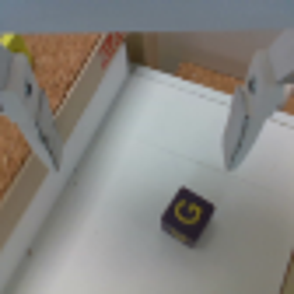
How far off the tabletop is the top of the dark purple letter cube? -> Approx. 38 mm
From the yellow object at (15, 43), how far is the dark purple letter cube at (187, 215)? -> Approx. 184 mm
